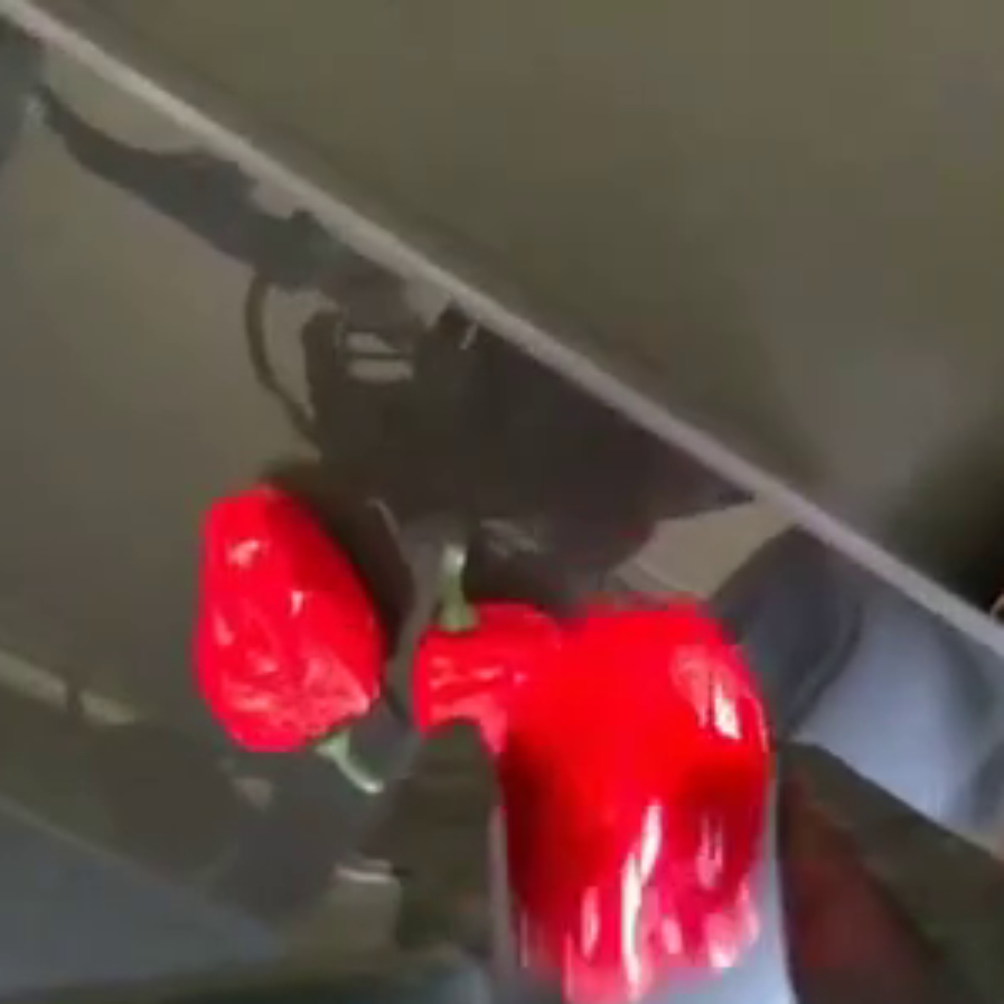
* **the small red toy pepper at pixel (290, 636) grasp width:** 1.3 inches
